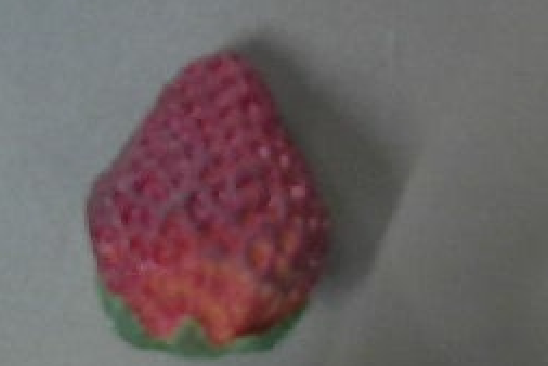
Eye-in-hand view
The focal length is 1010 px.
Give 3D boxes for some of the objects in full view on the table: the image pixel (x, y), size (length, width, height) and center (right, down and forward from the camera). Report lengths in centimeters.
red strawberry: [209, 230]; [3.3, 2.8, 2.9]; [-0.7, 0.2, 13.4] cm

